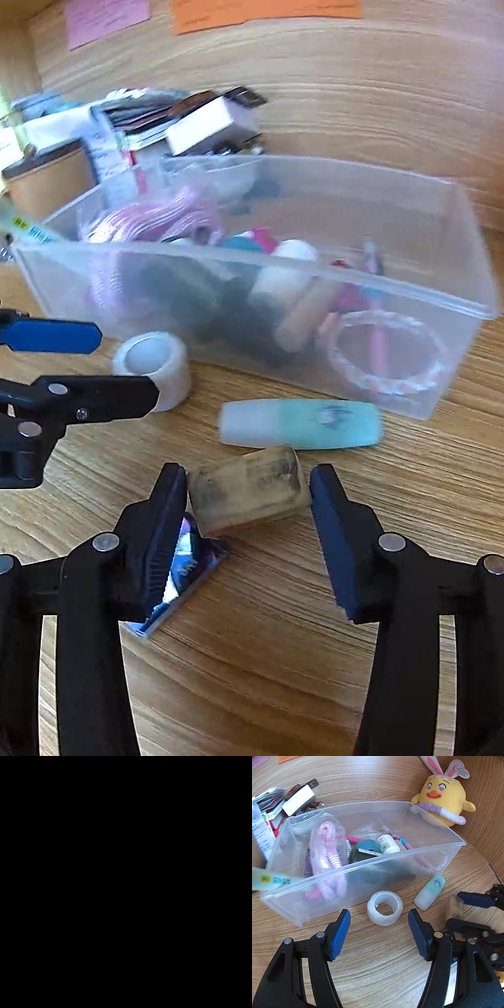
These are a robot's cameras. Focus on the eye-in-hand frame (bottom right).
How far into the scene is the worn tan block at [455, 909], counting from the camera?
Options: 12.0 cm | 8.2 cm

12.0 cm

distance camera the yellow plush chick at [444, 798]
Options: 9.1 cm | 22.0 cm | 14.2 cm

22.0 cm

Estimate how far from the lens the green-and-white tube at [429, 892] is.
Options: 145.3 cm | 15.5 cm | 69.0 cm | 32.7 cm

15.5 cm

From this vantage point, how far off is the white tape roll at [384, 908]?
Options: 15.3 cm | 8.6 cm

15.3 cm

